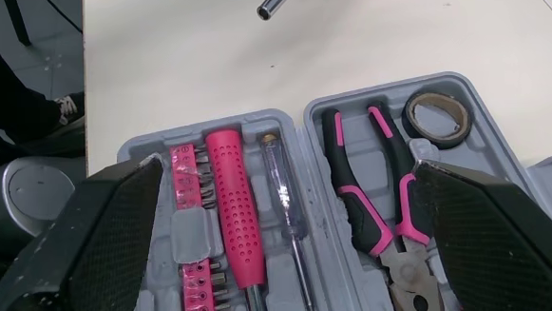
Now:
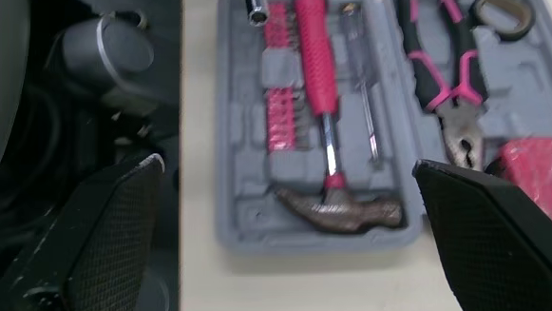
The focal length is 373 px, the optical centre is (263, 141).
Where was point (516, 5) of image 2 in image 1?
[451, 101]
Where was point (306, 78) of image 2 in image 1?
[225, 241]
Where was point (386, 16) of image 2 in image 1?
[308, 145]
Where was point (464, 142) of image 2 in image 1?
[418, 298]
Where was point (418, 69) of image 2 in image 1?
[352, 209]
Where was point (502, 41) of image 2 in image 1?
[441, 150]
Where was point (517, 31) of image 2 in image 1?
[456, 136]
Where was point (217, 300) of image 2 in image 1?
out of view
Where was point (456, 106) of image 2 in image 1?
[403, 248]
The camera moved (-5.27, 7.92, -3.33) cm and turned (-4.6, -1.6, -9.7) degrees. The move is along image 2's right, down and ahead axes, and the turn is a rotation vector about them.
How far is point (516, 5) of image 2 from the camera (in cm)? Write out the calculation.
Same point in image 1: (451, 101)
Lens distortion: small
Corrected for the turn = (451, 101) rotated by (4.6, 1.6, 9.7) degrees = (473, 104)
Shift in y = 104 - 5 = 99 px
Pixels from centre = 104 - 141 = -37 px
Depth = (focal length * move down - pixels from centre * move ahead) / shift = (373 * 7.92 - (-37) * (-3.33)) / 99 = (2954.16 - 123.21) / 99 = 2830.95 / 99 = 28.6 cm
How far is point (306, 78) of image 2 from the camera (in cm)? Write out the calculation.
Same point in image 1: (225, 241)
Lens distortion: small
Corrected for the turn = (225, 241) rotated by (4.6, 1.6, 9.7) degrees = (223, 203)
Shift in y = 203 - 78 = 125 px
Pixels from centre = 203 - 141 = 62 px
Depth = (focal length * move down - pixels from centre * move ahead) / shift = (373 * 7.92 - 62 * (-3.33)) / 125 = (2954.16 - (-206.46)) / 125 = 3160.62 / 125 = 25.3 cm
